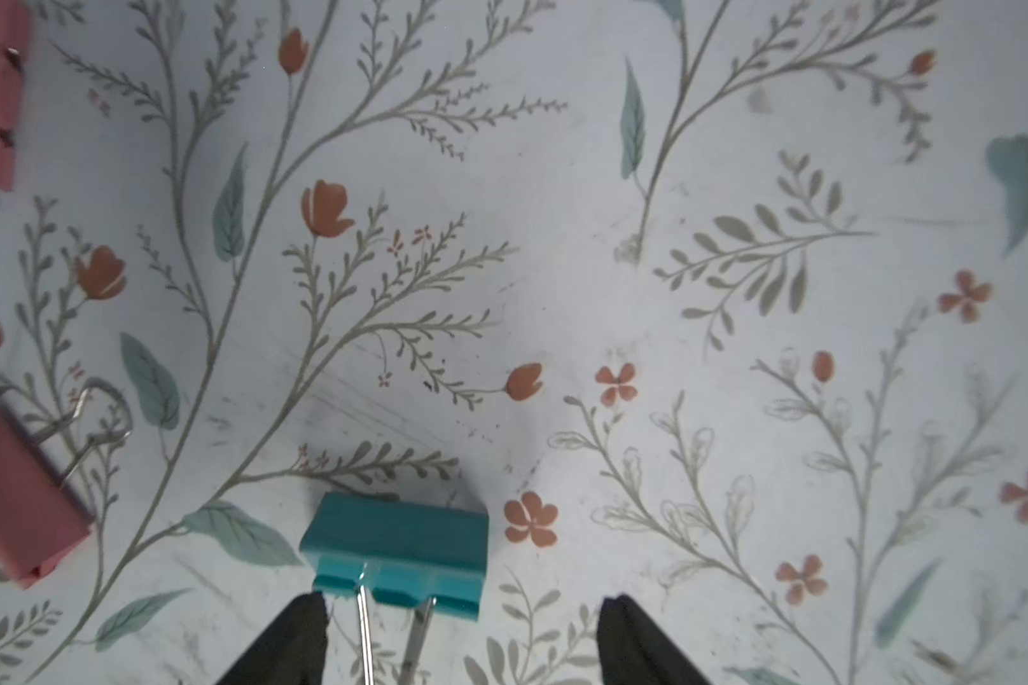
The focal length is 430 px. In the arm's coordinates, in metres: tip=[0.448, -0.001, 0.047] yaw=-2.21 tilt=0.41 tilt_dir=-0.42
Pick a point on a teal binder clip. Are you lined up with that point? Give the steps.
Teal binder clip: pixel (397, 548)
Going straight down, the gripper lands at: (476, 571)
Offset right in the picture: about -0.022 m
Offset up in the picture: about 0.005 m
Picture right, in the arm's axes = (cos(yaw), sin(yaw)) = (cos(-2.21), sin(-2.21)) = (-0.597, -0.803)
Picture up, in the arm's axes = (-sin(yaw), cos(yaw)) = (0.803, -0.597)
Move = offset right * picture right + offset up * picture up = -0.022 * (-0.597, -0.803) + 0.005 * (0.803, -0.597) = (0.017, 0.015) m
Goal = tip + move = (0.448, -0.001) + (0.017, 0.015) = (0.465, 0.014) m
Distance to move = sqrt(0.017^2 + 0.015^2) = 0.023 m
Lined up (within 0.02 m)? 0.023 >= 0.02, so no
